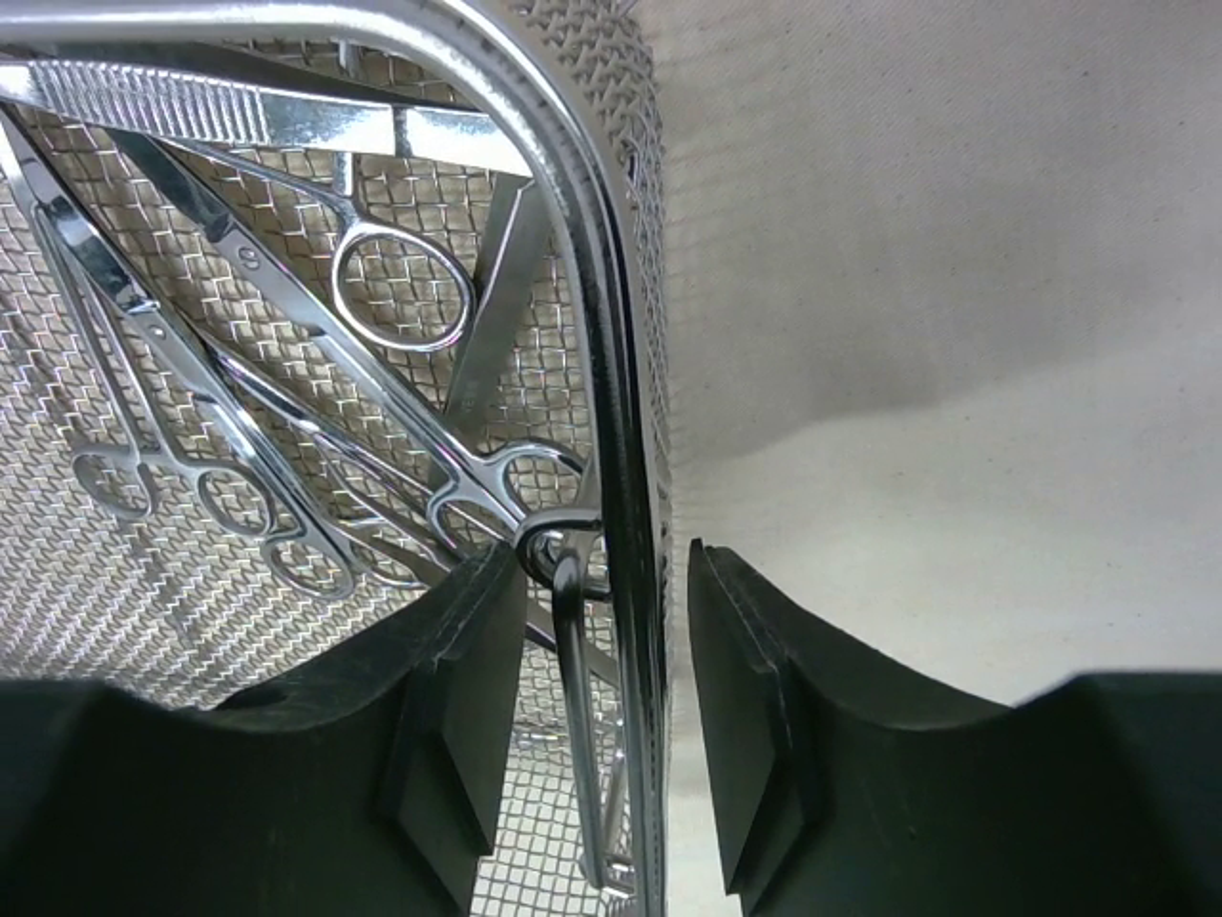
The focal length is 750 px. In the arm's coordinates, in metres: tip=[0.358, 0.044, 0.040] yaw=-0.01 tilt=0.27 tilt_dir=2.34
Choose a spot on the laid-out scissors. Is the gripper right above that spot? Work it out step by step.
Laid-out scissors: at (41, 191)
Going straight down, the gripper lands at: (592, 550)
Error right in the image: about -0.122 m
Error up in the image: about 0.054 m
Image right, in the arm's axes = (cos(yaw), sin(yaw)) = (cos(-0.01), sin(-0.01)) = (1.000, -0.010)
Image up, in the arm's axes = (-sin(yaw), cos(yaw)) = (0.010, 1.000)
Move = error right * image right + error up * image up = -0.122 * (1.000, -0.010) + 0.054 * (0.010, 1.000) = (-0.121, 0.055) m
New position = tip + move = (0.358, 0.044) + (-0.121, 0.055) = (0.237, 0.099) m
Length of the move = sqrt((-0.121)^2 + 0.055^2) = 0.133 m
Lined up (within 0.02 m)? 0.133 >= 0.02, so no
